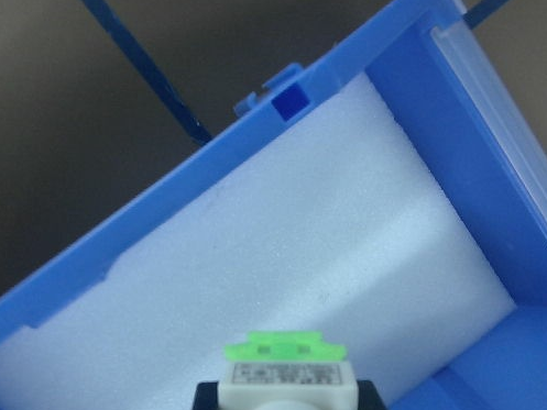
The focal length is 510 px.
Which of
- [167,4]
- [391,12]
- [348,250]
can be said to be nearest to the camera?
[391,12]

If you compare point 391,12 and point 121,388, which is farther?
point 121,388

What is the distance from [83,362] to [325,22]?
216mm

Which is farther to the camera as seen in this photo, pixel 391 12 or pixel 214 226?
pixel 214 226

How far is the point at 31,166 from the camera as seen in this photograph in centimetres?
25.0

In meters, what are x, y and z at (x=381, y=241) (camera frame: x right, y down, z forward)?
(0.057, 0.019, 0.274)

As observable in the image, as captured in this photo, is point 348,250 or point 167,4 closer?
point 167,4

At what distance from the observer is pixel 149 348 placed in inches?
10.46

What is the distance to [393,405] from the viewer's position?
0.290 meters

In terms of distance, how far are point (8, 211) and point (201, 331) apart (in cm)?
11.7

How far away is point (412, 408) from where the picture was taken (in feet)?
0.924

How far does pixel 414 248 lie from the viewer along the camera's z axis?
0.910 ft

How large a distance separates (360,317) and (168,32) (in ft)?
0.587

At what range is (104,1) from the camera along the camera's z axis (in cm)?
24.3

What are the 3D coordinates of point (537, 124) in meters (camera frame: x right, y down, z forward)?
(0.142, -0.043, 0.282)

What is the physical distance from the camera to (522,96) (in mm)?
279

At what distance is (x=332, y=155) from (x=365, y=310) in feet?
0.286

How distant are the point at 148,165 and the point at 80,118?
0.040 m

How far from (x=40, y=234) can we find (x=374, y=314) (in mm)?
183

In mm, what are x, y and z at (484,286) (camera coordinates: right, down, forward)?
(117, 45, 287)

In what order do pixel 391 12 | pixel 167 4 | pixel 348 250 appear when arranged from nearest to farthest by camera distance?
1. pixel 391 12
2. pixel 167 4
3. pixel 348 250

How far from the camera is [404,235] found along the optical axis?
27.5 cm

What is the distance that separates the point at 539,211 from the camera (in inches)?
9.22
